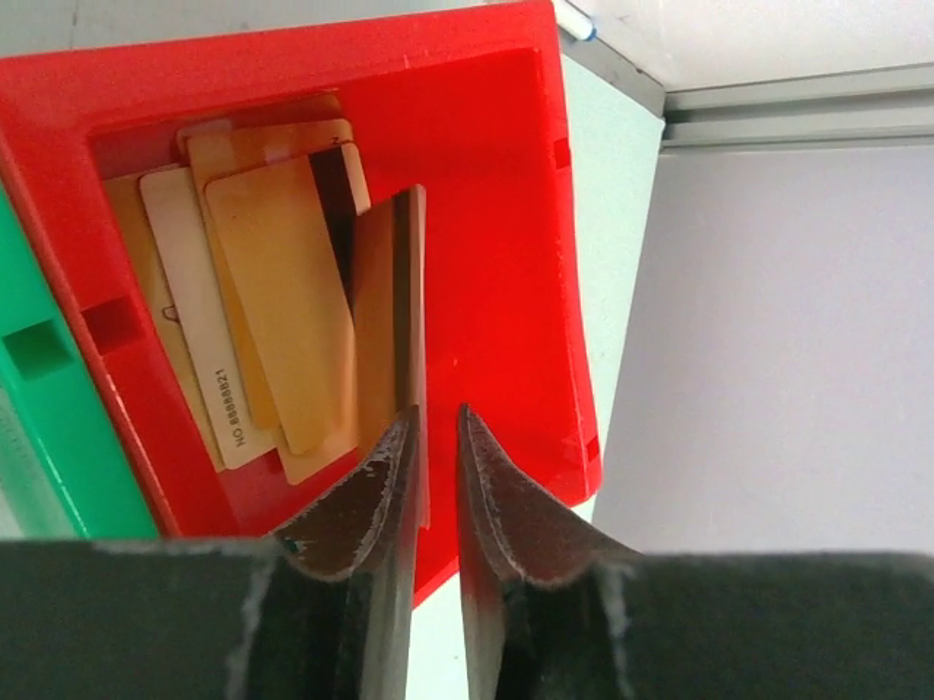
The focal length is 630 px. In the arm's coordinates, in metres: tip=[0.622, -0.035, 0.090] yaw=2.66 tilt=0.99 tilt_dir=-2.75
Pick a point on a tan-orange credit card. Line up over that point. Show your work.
Tan-orange credit card: pixel (134, 219)
Spot straight below the gripper: (291, 375)
Error right in the picture: about -0.040 m
Error up in the picture: about 0.047 m
Picture right, in the arm's axes = (cos(yaw), sin(yaw)) = (cos(2.66), sin(2.66)) = (-0.886, 0.463)
Picture up, in the arm's axes = (-sin(yaw), cos(yaw)) = (-0.463, -0.886)
Move = error right * picture right + error up * picture up = -0.040 * (-0.886, 0.463) + 0.047 * (-0.463, -0.886) = (0.014, -0.060) m
Target = tip + move = (0.622, -0.035) + (0.014, -0.060) = (0.636, -0.095) m
Distance to move = sqrt(0.014^2 + (-0.060)^2) = 0.062 m
Lined up before the move (within 0.02 m)? 0.062 >= 0.02, so no
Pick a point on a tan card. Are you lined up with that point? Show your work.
Tan card: pixel (168, 196)
Spot straight below the gripper: (291, 375)
Error right in the picture: about -0.032 m
Error up in the picture: about 0.053 m
Picture right, in the arm's axes = (cos(yaw), sin(yaw)) = (cos(2.66), sin(2.66)) = (-0.886, 0.463)
Picture up, in the arm's axes = (-sin(yaw), cos(yaw)) = (-0.463, -0.886)
Move = error right * picture right + error up * picture up = -0.032 * (-0.886, 0.463) + 0.053 * (-0.463, -0.886) = (0.004, -0.062) m
Target = tip + move = (0.622, -0.035) + (0.004, -0.062) = (0.626, -0.097) m
Distance to move = sqrt(0.004^2 + (-0.062)^2) = 0.062 m
Lined up (within 0.02 m)? 0.062 >= 0.02, so no
